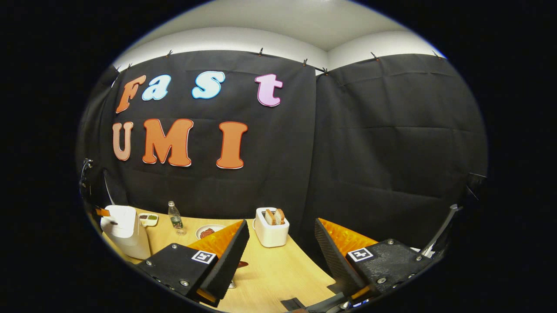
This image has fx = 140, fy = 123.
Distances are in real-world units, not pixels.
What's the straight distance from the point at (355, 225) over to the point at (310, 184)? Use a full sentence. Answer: In the real scene, the point at (355, 225) and the point at (310, 184) are separated by 45.4 cm, point to point.
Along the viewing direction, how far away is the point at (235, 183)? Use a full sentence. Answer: From the lens, the point at (235, 183) is about 81.3 cm away.
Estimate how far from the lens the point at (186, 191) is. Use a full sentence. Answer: The distance from the camera to the point at (186, 191) is 69.7 cm.
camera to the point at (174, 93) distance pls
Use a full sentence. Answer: From where the picture was taken, the point at (174, 93) is about 57.4 cm away.
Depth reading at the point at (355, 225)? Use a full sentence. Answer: The camera is separated from the point at (355, 225) by 61.2 cm.
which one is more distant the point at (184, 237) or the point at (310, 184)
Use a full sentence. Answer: From the camera's viewpoint, the farther of the point at (184, 237) and the point at (310, 184) is the point at (310, 184).
